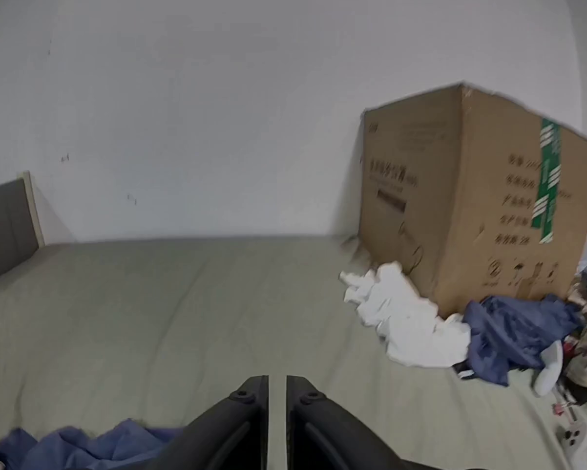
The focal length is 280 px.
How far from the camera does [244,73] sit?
35.88 inches

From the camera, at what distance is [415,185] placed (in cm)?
61.5

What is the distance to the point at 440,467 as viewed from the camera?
236 millimetres

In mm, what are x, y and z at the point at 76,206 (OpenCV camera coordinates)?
(-973, -158, 1002)

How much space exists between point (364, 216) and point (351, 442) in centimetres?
101.4

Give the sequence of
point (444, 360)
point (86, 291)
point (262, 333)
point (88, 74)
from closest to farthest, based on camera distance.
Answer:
point (444, 360)
point (262, 333)
point (86, 291)
point (88, 74)

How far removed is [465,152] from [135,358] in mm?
695

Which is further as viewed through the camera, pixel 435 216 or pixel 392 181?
pixel 392 181

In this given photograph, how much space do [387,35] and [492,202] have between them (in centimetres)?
83.3

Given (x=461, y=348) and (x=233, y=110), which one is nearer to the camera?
(x=461, y=348)

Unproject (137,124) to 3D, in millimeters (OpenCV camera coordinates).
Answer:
(-600, -452, 932)

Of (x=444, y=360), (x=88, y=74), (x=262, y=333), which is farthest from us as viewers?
(x=88, y=74)

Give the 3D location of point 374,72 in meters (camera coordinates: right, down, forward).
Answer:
(0.313, -0.629, 0.933)

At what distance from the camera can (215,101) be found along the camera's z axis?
0.94 metres

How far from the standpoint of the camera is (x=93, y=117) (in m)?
0.89

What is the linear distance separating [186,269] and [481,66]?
1446mm

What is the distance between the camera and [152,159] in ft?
3.22

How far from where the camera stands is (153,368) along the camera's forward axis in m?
0.39

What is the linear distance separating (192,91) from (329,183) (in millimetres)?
633

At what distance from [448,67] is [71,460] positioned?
154.3cm

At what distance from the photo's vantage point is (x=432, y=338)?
17.53 inches

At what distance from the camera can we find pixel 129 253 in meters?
0.88

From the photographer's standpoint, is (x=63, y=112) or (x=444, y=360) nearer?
(x=444, y=360)
